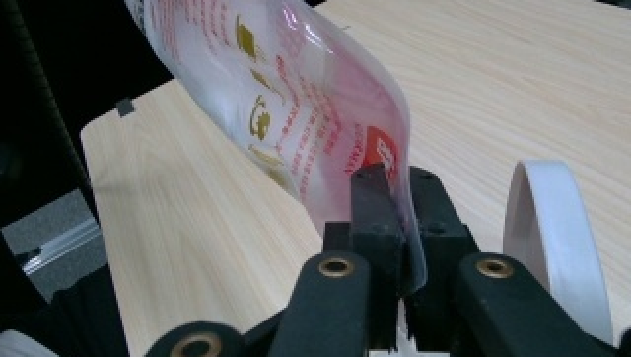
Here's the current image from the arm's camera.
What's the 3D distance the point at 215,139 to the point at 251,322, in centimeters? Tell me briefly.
~24.2 centimetres

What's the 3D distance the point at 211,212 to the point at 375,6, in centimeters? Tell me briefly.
~39.5 centimetres

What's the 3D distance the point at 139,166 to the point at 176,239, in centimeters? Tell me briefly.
~14.4 centimetres

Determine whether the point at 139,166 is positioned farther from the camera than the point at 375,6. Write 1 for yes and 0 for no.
0

